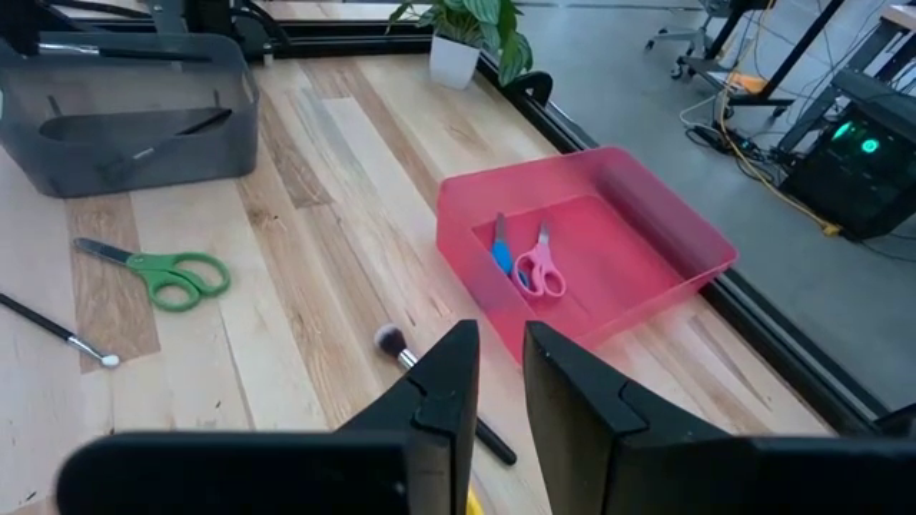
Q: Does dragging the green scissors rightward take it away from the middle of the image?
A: No.
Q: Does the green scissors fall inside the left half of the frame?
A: Yes.
